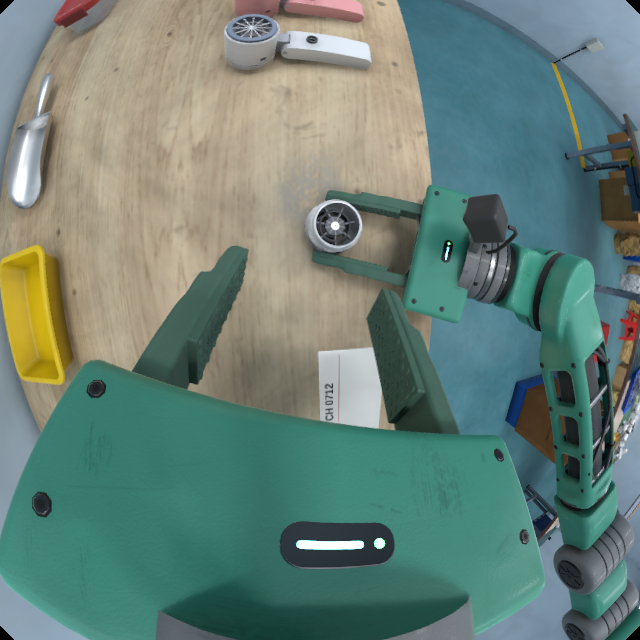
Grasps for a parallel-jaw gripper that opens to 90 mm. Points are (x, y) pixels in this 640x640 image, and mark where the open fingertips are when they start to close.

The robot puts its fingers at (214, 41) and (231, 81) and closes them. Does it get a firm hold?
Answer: No

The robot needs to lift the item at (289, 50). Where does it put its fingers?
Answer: [[281, 27], [301, 66]]

